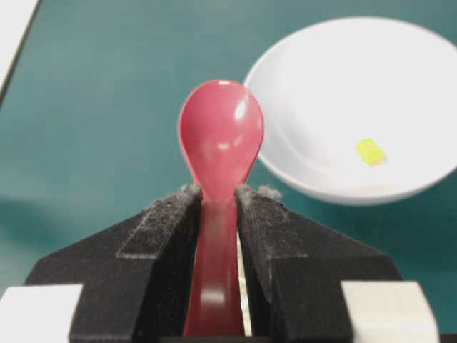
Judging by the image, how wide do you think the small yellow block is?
1.4 centimeters
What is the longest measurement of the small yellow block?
2.0 centimeters
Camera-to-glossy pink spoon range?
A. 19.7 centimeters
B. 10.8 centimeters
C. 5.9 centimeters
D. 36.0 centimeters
A
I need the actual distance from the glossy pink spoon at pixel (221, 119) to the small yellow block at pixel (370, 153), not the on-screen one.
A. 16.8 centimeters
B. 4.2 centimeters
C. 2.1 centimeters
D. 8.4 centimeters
A
